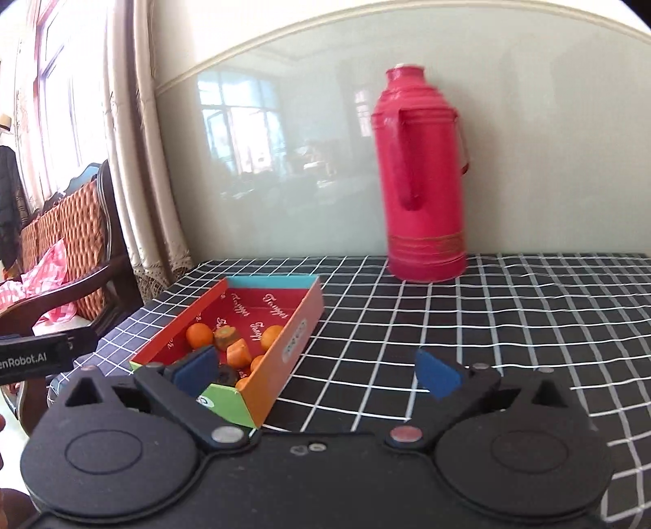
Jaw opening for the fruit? approx. 2.9 cm
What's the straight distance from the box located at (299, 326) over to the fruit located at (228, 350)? approx. 9.0 cm
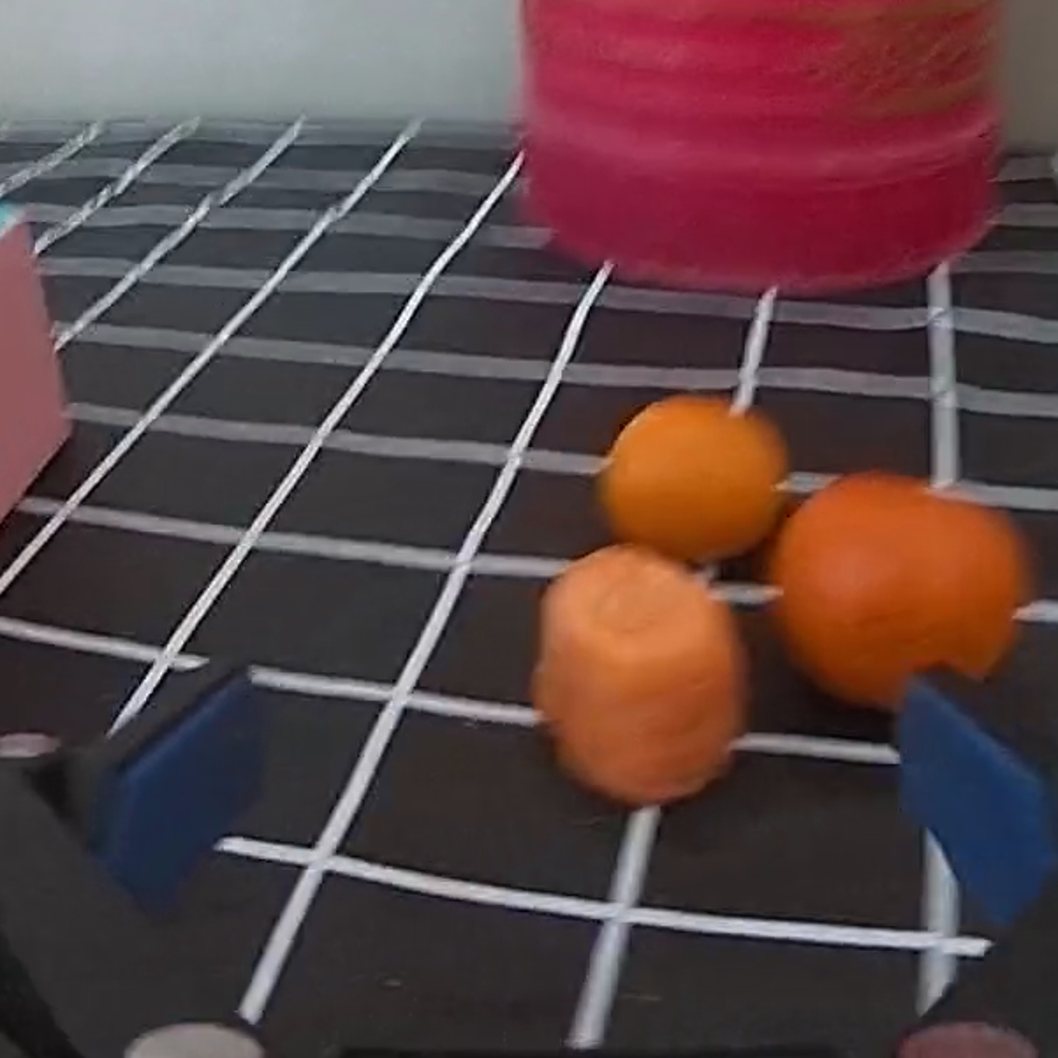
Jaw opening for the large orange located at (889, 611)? approx. 4.1 cm
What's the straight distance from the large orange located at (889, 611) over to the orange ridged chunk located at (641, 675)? approx. 3.8 cm
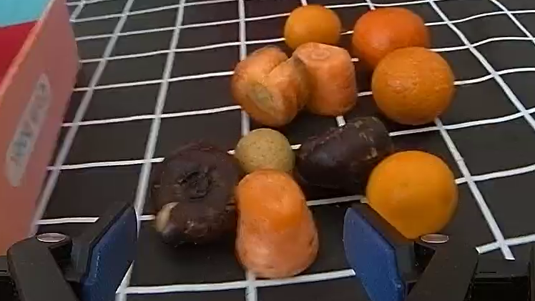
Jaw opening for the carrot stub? approx. 2.7 cm
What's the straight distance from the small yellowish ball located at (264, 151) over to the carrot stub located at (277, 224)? approx. 4.0 cm
